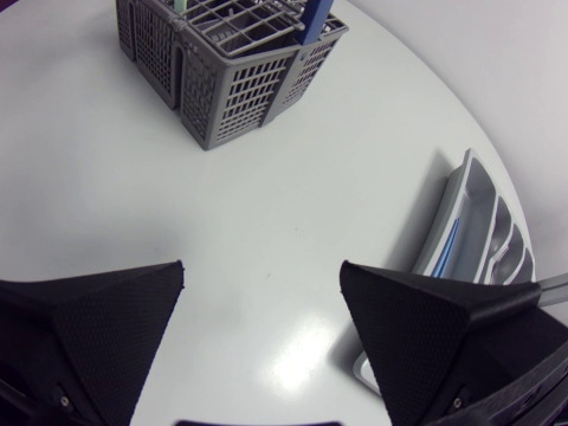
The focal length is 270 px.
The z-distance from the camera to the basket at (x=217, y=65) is 6 in.
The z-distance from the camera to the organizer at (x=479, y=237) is 12 in.
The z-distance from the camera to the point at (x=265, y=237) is 10 in.
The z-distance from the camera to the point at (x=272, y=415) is 8 in.
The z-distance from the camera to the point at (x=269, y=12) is 6 in.
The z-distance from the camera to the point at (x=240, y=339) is 8 in.
